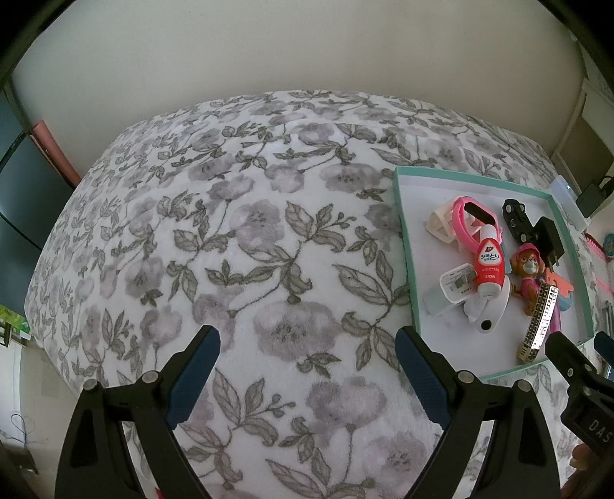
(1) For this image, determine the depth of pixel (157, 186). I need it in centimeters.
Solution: 32.2 centimeters
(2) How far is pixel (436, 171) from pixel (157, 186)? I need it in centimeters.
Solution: 41.3 centimeters
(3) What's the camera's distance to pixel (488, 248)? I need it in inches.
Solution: 6.1 inches
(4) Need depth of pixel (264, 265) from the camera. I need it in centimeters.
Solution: 23.9 centimeters
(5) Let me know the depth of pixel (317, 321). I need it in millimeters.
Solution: 208 millimeters
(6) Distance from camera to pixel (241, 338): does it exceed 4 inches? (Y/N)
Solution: Y
